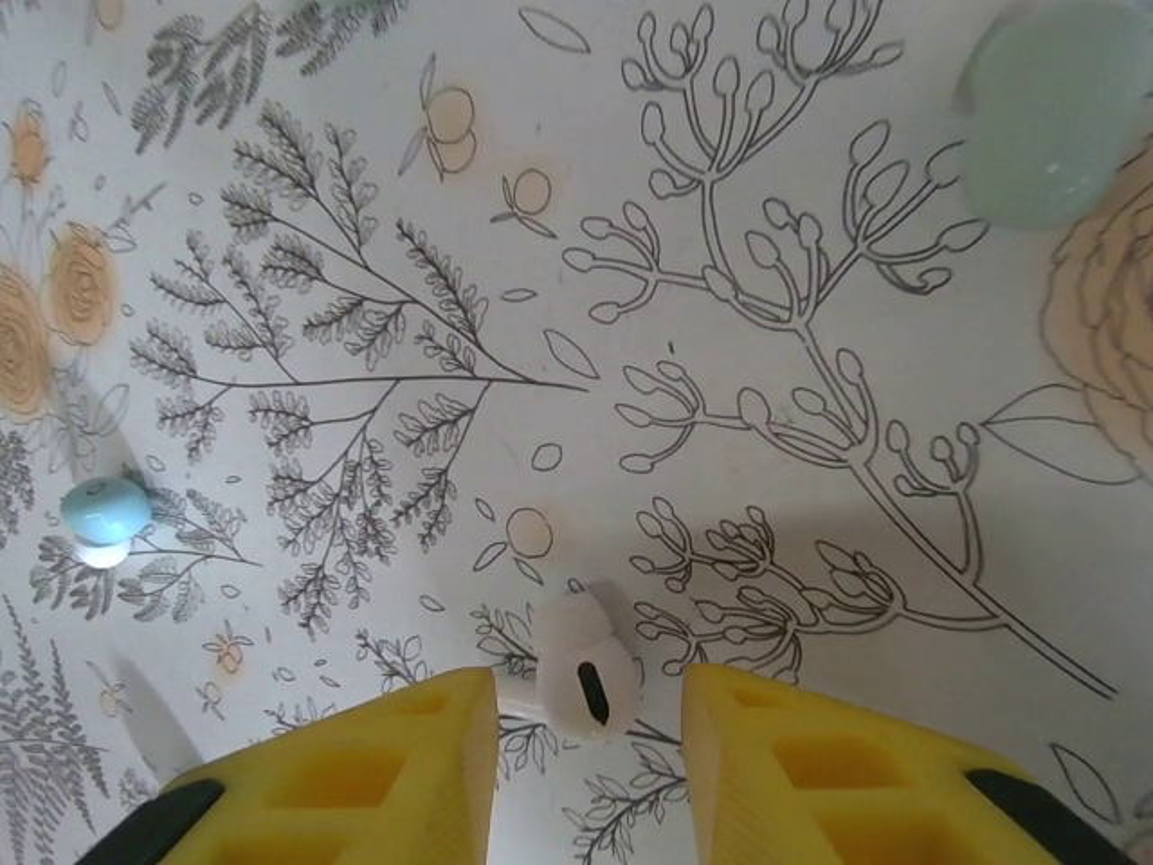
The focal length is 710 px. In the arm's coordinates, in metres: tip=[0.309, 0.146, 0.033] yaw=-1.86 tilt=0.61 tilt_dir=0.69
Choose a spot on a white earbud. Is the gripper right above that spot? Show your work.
White earbud: pixel (586, 674)
Going straight down, the gripper lands at: (651, 646)
Gap right in the picture ≈ -0.008 m
Gap up in the picture ≈ -0.002 m
Picture right, in the arm's axes = (cos(yaw), sin(yaw)) = (cos(-1.86), sin(-1.86)) = (-0.285, -0.958)
Picture up, in the arm's axes = (-sin(yaw), cos(yaw)) = (0.958, -0.285)
Move = gap right × picture right + gap up × picture up = -0.008 × (-0.285, -0.958) + (-0.002) × (0.958, -0.285) = (0.000, 0.008) m
Target = tip + move = (0.309, 0.146) + (0.000, 0.008) = (0.309, 0.154) m
Length of the move = √(0.000² + 0.008²) = 0.008 m
Lined up (within 0.02 m)? 0.008 < 0.02, so yes
